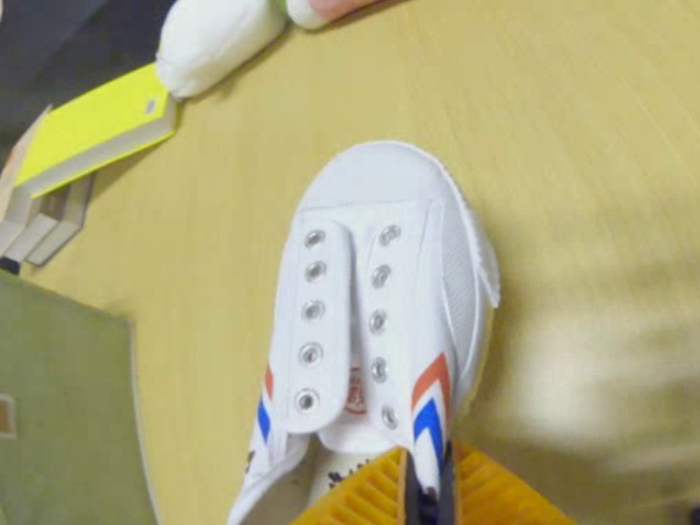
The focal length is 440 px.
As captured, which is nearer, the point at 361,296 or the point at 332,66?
the point at 361,296

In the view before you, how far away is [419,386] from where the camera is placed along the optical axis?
0.13 m

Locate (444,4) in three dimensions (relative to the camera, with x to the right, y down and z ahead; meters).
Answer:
(0.076, -0.282, 0.347)

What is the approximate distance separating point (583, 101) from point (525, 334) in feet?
0.56

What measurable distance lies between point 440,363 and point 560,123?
19.7cm

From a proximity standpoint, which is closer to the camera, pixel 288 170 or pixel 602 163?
pixel 602 163

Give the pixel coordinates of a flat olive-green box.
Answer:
[54, 419]

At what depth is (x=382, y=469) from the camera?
0.400 ft

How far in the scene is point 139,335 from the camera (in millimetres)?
406

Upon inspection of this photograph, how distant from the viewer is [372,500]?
107mm

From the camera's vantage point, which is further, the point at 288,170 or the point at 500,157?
the point at 288,170

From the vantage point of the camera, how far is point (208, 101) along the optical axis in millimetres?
512

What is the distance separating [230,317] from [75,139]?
16.60 inches

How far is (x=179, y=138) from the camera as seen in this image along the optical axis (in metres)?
0.51

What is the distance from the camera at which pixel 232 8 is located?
0.41m

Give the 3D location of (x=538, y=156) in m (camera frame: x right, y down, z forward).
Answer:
(0.108, -0.073, 0.238)

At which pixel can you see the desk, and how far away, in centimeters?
(640, 172), 19.8 centimeters

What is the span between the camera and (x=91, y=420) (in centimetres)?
31.8

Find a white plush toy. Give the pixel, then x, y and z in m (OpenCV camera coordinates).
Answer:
[217, 31], at (-0.162, -0.292, 0.417)

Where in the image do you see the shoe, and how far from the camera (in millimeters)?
(378, 309), 156 millimeters

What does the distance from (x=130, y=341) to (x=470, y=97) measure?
1.295 feet
